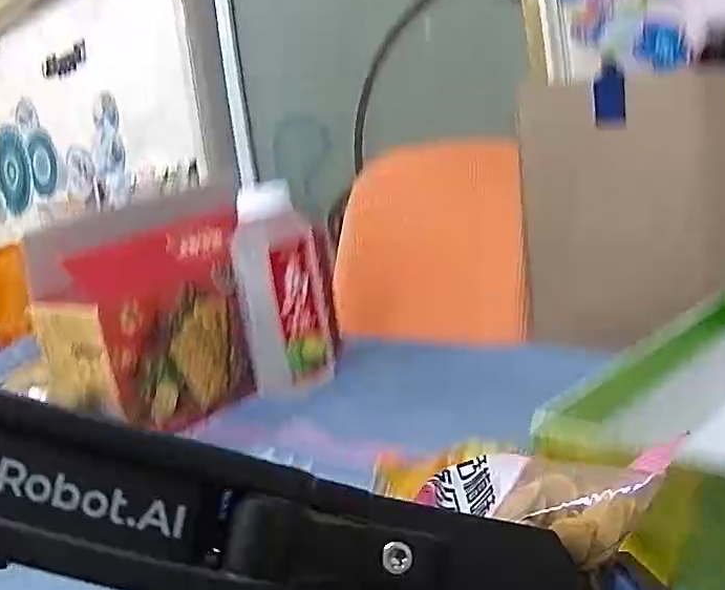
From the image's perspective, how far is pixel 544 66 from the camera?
1112 mm

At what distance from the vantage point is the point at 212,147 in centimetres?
168.0

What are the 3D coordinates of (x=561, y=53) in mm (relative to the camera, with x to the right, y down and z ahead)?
(279, -355, 1072)

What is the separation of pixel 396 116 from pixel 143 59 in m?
0.756

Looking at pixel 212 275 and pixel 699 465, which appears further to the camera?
pixel 212 275

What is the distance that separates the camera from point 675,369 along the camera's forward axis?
0.383m

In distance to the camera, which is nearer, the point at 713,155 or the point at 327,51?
the point at 713,155

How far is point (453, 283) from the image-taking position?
104.1cm

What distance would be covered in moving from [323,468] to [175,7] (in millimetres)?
1465

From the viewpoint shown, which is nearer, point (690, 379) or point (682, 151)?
point (690, 379)

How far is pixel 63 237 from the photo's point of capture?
55.8 centimetres

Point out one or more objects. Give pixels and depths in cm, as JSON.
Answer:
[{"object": "red carton", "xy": [144, 320], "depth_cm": 52.7}, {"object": "bottle", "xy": [285, 290], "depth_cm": 57.3}]

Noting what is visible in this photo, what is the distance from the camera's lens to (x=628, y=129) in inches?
32.85

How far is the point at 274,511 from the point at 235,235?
493 millimetres

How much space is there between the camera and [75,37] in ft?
6.365

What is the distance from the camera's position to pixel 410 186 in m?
1.111

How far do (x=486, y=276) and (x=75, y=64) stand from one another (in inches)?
58.43

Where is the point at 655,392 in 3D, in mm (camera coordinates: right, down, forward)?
(146, 48, 371)
